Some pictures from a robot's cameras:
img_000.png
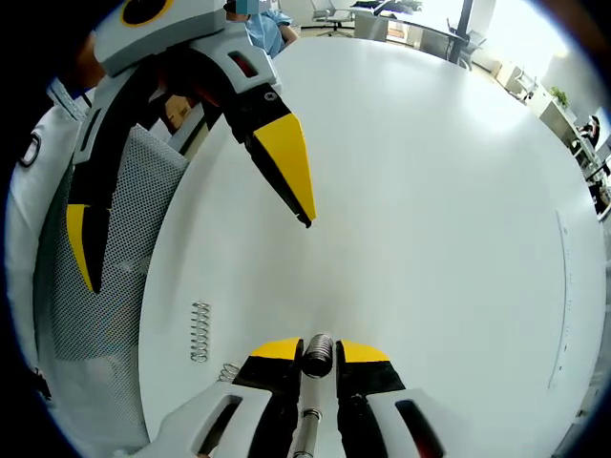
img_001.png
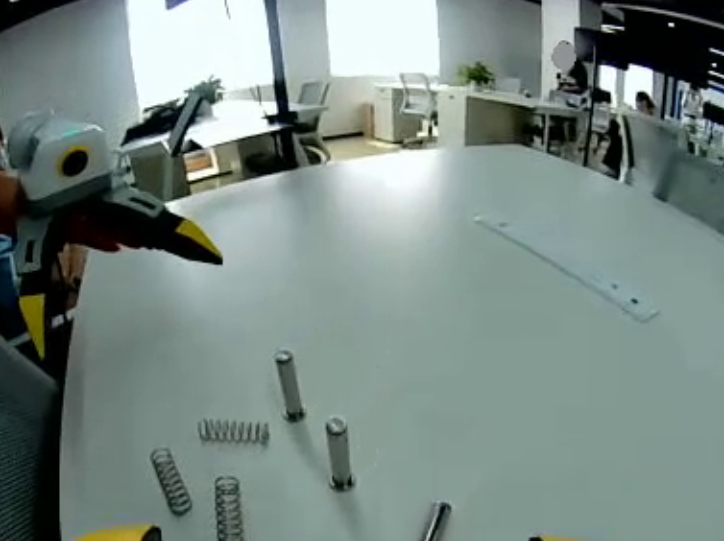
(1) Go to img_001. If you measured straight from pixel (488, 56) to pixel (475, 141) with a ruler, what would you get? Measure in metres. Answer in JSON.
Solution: {"value_m": 2.167}
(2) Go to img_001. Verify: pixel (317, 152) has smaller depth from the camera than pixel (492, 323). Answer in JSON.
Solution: {"value": false}
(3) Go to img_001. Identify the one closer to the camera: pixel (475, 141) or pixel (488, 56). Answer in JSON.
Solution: {"value": "pixel (475, 141)"}
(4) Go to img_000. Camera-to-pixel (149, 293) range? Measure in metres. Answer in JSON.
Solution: {"value_m": 0.161}
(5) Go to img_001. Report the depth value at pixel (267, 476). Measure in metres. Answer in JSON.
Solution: {"value_m": 0.231}
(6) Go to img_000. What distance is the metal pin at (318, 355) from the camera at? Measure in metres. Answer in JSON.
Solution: {"value_m": 0.091}
